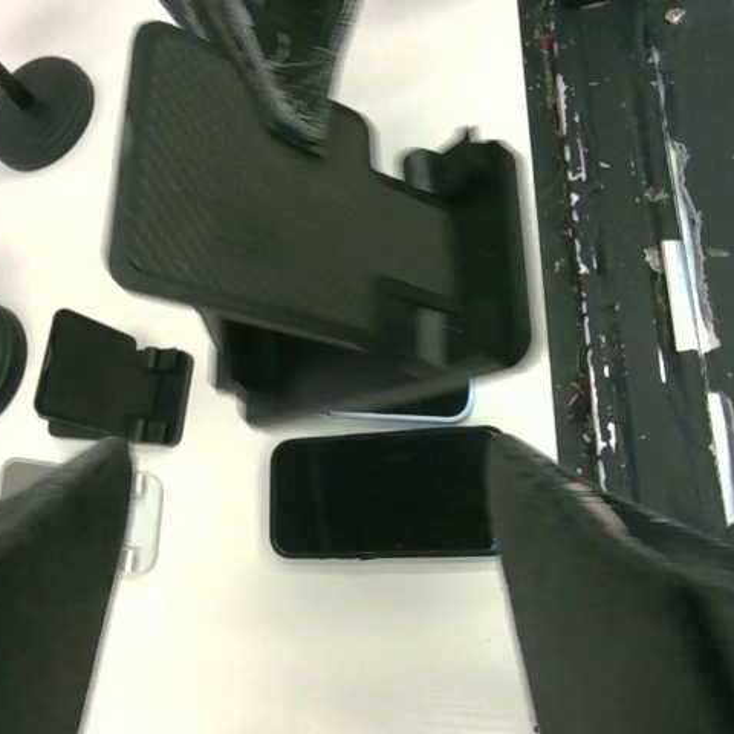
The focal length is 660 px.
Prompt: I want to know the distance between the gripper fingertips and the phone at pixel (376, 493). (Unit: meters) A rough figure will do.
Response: About 0.26m from the phone at pixel (376, 493).

